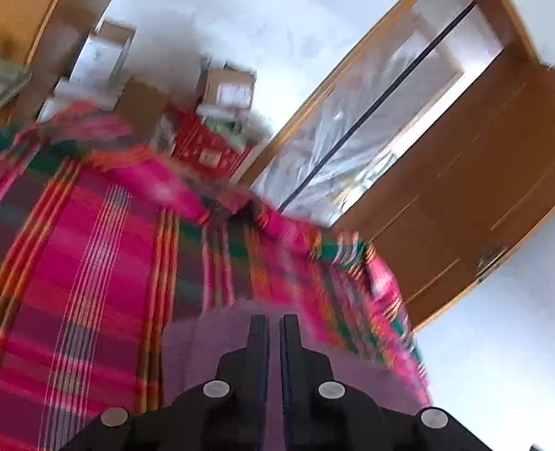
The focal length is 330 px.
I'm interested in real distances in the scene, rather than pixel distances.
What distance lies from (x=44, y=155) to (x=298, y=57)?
47.32 inches

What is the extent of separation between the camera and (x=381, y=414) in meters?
0.069

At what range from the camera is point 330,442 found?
0.067 meters

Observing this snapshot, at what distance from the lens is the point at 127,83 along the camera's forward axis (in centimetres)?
97.9

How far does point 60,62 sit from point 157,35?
1.358 feet

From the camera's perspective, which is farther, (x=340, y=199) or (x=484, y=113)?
(x=340, y=199)

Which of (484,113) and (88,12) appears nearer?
(88,12)

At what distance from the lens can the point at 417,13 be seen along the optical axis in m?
1.408

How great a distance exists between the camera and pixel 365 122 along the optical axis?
1.835m

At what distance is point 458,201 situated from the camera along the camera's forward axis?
1.435 m

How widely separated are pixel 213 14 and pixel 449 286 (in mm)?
1484

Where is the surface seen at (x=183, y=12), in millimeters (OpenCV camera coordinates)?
(-366, -842, 1064)

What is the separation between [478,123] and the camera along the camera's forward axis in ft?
5.007

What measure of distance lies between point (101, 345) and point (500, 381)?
157.7 centimetres

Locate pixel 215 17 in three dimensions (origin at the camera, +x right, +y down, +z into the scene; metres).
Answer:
(-0.246, -0.826, 1.106)

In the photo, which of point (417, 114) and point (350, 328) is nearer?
point (350, 328)

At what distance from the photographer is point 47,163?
315 millimetres

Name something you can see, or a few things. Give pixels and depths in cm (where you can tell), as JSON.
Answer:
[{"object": "purple garment", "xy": [195, 343]}, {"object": "boxes", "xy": [227, 90], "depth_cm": 117.4}, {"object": "plaid bedspread", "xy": [28, 289], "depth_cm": 21.4}]
